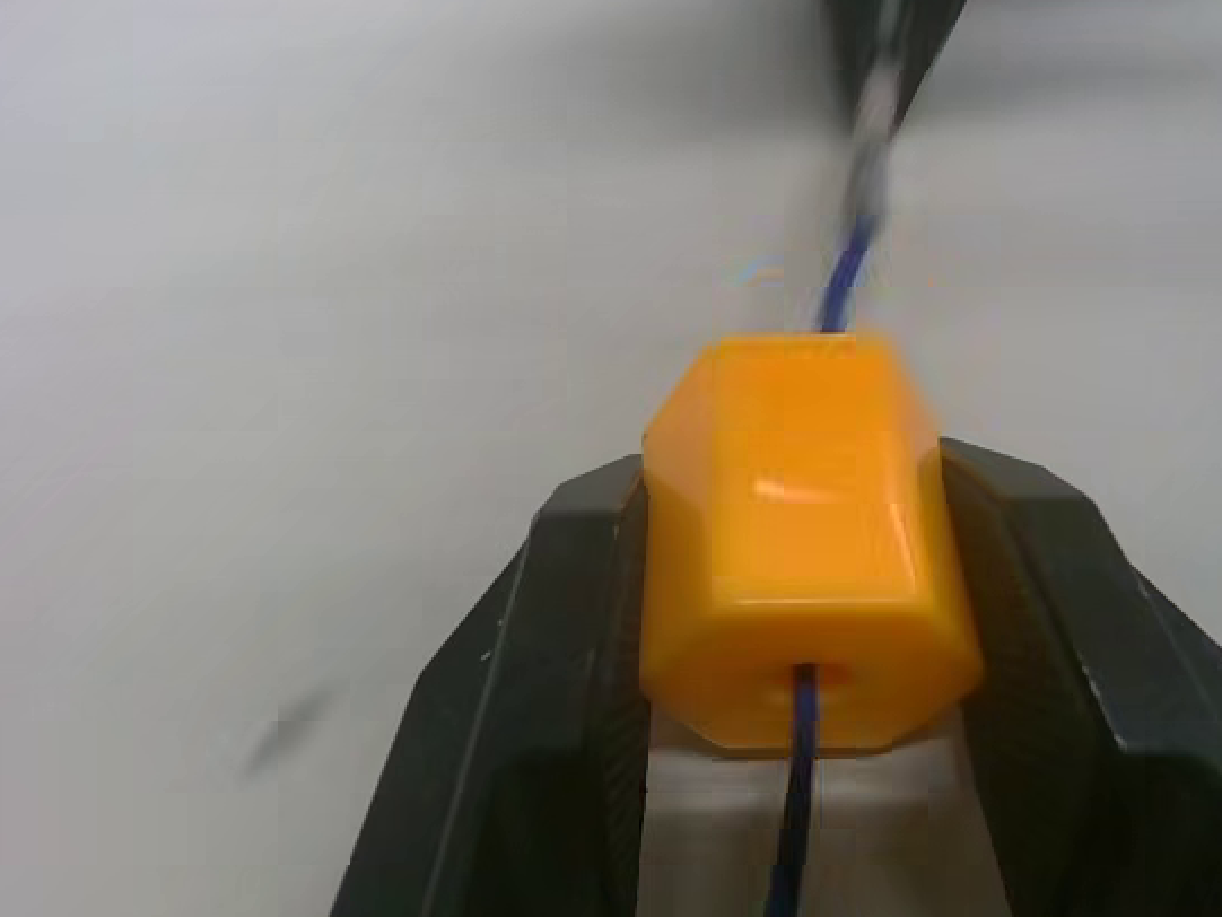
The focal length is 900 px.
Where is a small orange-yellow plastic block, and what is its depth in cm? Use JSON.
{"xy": [798, 543], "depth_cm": 7.7}
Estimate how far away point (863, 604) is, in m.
0.073
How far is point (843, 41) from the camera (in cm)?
14.2
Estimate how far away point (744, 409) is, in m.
0.087
